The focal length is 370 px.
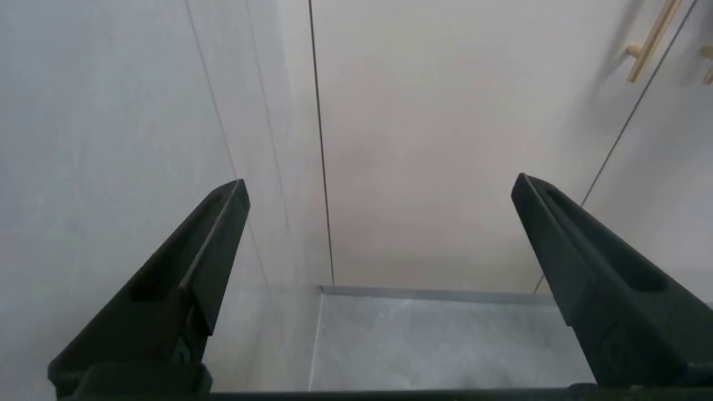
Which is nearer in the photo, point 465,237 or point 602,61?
point 602,61

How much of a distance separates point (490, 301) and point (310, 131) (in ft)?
1.96

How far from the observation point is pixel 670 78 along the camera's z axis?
42.5cm

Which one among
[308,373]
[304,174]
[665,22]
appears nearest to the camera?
[665,22]

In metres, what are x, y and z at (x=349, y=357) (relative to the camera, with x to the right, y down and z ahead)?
(-0.010, 0.312, 0.738)

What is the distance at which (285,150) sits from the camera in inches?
17.07

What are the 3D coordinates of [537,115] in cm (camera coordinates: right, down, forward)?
(23.5, -11.5, 46.1)

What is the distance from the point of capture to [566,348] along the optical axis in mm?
747

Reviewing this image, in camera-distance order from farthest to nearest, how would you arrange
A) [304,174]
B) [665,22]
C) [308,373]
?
[308,373] > [304,174] > [665,22]

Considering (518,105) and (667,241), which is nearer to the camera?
(518,105)

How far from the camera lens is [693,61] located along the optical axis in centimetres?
41.1

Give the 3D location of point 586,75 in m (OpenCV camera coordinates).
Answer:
(0.275, -0.153, 0.423)

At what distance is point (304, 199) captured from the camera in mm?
555

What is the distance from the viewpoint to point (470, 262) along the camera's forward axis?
667 mm

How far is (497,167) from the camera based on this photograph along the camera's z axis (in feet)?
1.71

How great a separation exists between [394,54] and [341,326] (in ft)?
1.91

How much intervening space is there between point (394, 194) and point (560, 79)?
0.867 ft

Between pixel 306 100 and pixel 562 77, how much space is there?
12.13 inches

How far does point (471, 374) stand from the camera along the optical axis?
2.331ft

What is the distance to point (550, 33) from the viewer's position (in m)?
0.39

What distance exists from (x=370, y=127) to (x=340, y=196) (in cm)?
13.4

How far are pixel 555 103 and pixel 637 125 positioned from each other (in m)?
0.13
